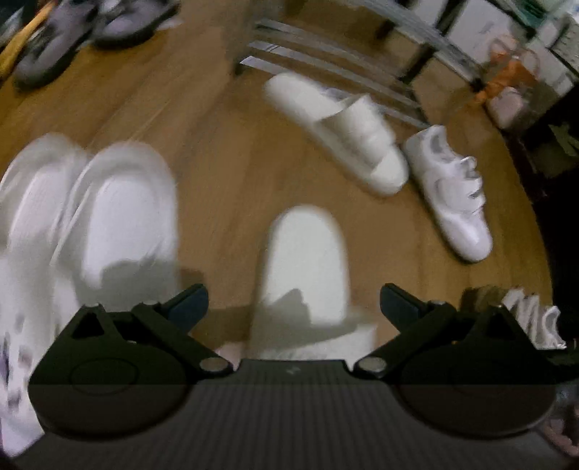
- how about the metal rack at (325, 61), is it farther than 100 cm from the camera
a: No
b: Yes
- a
- In this photo, does the spot at pixel (330, 210) lie less than 10 cm from the point the shot was taken from?
a: No
b: Yes
- a
- What's the camera depth reading for the clogs at (94, 231)?
a: 17.7 cm
b: 8.2 cm
c: 82.4 cm
d: 38.2 cm
- a
- Need depth of the spot at pixel (127, 360) from the camera.
a: 5.7 cm
b: 10.9 cm
c: 3.0 cm
- a
- Let me know the depth of the spot at pixel (269, 205).
a: 30.2 cm
b: 14.7 cm
- a
- I'm trying to figure out how much farther back the spot at pixel (480, 276) is than the spot at pixel (284, 213). Any idea?
a: 7.5 cm
b: 18.8 cm
c: 11.9 cm
- c
- How far from the camera would you say the spot at pixel (191, 263) is?
a: 24.1 cm
b: 40.7 cm
- a
- What depth does the camera see the spot at pixel (232, 149) at?
a: 8.3 cm
b: 16.2 cm
c: 31.8 cm
d: 62.4 cm
- c
